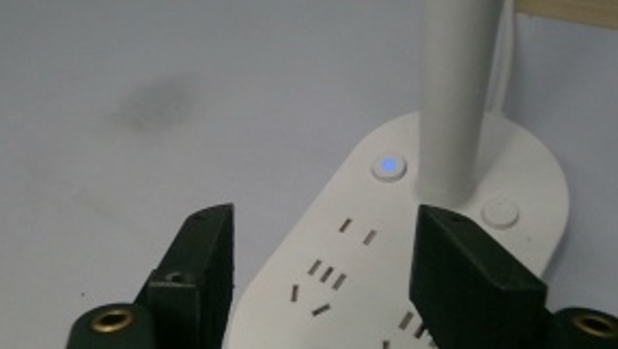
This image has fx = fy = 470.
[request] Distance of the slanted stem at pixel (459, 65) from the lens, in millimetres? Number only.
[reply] 143
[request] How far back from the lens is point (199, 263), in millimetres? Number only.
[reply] 76
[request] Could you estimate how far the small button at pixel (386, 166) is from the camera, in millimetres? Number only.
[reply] 222
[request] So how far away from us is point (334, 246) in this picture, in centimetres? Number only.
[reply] 20.5
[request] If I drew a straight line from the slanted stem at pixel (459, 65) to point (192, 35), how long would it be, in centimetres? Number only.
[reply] 27.4
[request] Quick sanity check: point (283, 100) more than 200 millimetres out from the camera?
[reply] Yes
